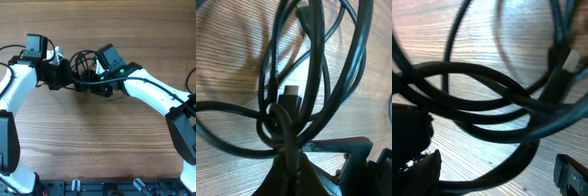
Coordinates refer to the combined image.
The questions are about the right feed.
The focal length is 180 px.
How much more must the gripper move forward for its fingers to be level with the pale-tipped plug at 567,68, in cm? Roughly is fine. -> 3 centimetres in the pointing direction.
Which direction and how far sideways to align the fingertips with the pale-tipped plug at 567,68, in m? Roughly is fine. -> 0.04 metres to the right, roughly.
